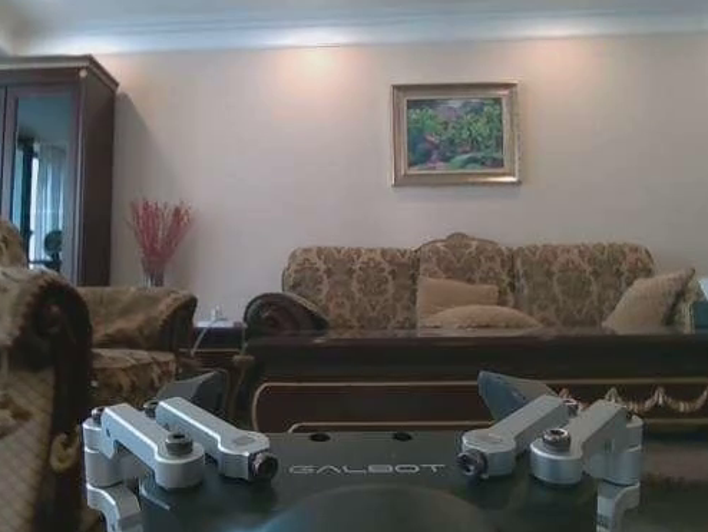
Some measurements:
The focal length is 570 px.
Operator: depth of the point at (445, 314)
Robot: 2.72m.
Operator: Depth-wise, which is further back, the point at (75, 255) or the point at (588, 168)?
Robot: The point at (588, 168).
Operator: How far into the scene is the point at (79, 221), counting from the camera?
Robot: 3.14m.
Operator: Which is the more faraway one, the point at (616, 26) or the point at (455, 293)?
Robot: The point at (616, 26).
